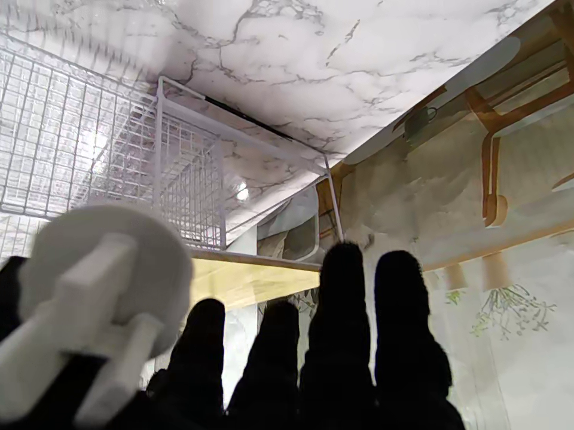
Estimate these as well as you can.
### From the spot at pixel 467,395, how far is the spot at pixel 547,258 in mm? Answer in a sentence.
Measured in 3D, the distance from the spot at pixel 467,395 to the spot at pixel 547,258 is 209 mm.

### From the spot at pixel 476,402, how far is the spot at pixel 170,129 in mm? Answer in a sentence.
Measured in 3D, the distance from the spot at pixel 476,402 to the spot at pixel 170,129 is 518 mm.

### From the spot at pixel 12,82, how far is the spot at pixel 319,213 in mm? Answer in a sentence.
Measured in 3D, the distance from the spot at pixel 12,82 to the spot at pixel 319,213 is 707 mm.

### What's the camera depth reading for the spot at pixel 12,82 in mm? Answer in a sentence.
In this image, the depth of the spot at pixel 12,82 is roughly 289 mm.

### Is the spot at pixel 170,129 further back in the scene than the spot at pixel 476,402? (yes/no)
No

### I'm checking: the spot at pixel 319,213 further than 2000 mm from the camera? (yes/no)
No

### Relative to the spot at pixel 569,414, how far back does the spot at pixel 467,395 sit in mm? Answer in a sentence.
With the spot at pixel 569,414 set to zero depth, the spot at pixel 467,395 sits at 89 mm.

